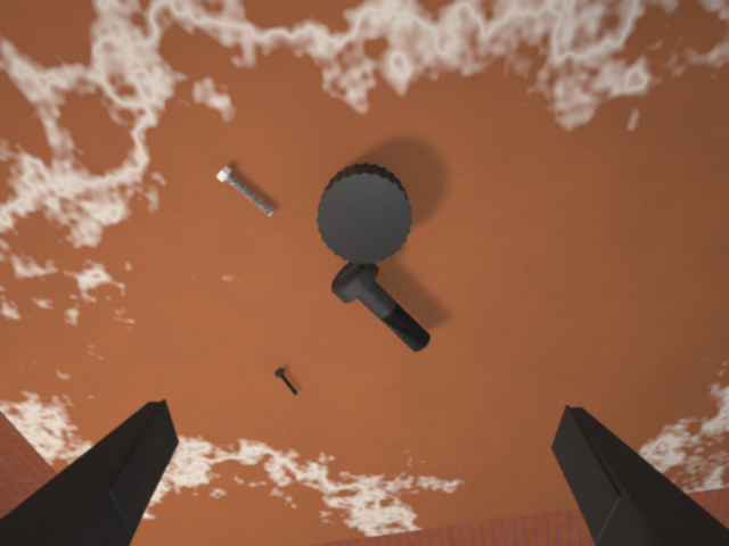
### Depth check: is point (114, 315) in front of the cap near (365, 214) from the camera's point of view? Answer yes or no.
no

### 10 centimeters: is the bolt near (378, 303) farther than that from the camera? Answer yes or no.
yes

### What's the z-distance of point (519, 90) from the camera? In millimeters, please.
205

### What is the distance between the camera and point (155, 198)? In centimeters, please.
23.3

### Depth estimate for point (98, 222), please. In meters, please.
0.240

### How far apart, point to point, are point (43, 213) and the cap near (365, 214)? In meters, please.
0.196

